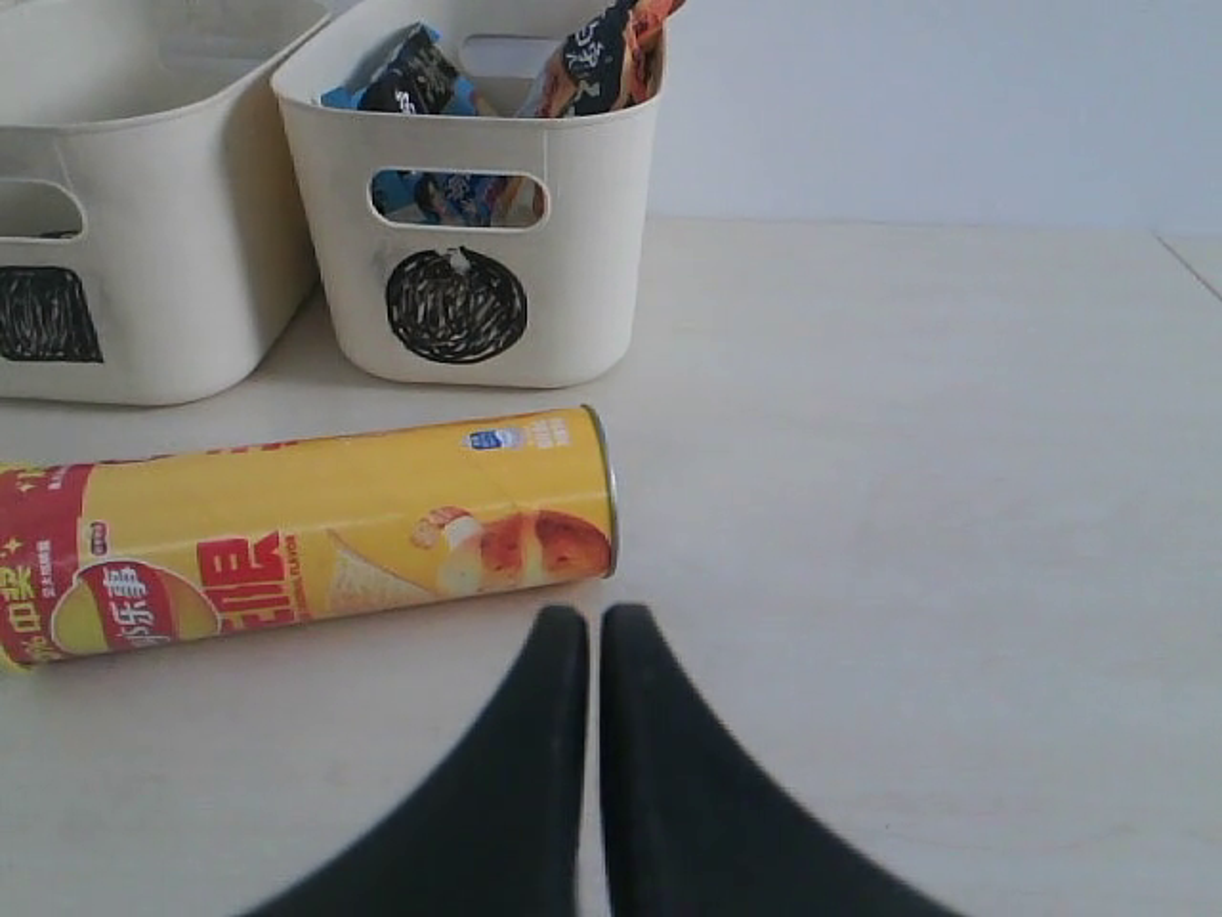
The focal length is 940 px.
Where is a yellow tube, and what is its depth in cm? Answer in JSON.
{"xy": [325, 547], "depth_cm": 31.8}
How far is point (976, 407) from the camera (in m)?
0.478
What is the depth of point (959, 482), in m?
0.429
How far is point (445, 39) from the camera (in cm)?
59.8
